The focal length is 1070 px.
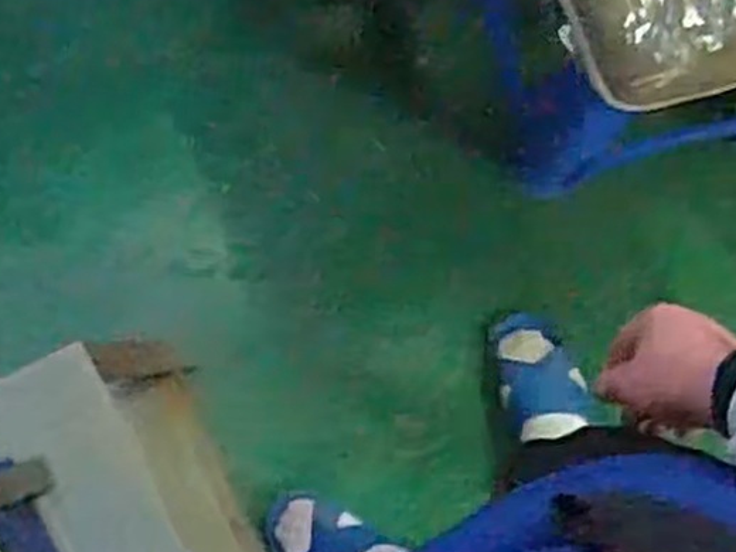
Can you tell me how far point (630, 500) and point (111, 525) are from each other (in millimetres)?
509

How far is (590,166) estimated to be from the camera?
4.360ft

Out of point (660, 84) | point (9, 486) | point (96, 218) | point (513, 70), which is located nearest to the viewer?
point (9, 486)

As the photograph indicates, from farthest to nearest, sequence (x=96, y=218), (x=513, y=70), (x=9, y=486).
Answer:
1. (x=96, y=218)
2. (x=513, y=70)
3. (x=9, y=486)

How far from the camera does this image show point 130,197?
1490 mm

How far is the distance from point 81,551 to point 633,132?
798 mm

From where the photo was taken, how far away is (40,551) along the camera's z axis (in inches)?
33.50

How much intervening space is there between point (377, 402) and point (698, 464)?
927 mm

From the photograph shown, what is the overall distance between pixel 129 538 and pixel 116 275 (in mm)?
693

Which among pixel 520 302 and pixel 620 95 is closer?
pixel 620 95

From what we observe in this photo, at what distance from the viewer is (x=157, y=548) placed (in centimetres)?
86.7

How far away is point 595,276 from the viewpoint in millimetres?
1372

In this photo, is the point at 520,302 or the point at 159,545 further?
the point at 520,302

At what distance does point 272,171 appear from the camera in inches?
56.63

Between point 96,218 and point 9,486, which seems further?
point 96,218

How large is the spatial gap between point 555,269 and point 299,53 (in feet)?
1.44

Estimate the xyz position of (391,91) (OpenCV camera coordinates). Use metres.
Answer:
(0.031, -0.240, 1.389)

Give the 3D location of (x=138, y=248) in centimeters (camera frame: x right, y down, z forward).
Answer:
(-31.2, -3.8, 149.7)

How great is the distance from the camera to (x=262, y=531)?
1362 mm

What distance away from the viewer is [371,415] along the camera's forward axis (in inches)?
56.43

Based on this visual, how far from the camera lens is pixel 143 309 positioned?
1503mm

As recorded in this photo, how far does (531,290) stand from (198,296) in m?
0.46

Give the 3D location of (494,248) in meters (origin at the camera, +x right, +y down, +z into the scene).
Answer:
(0.164, -0.036, 1.380)
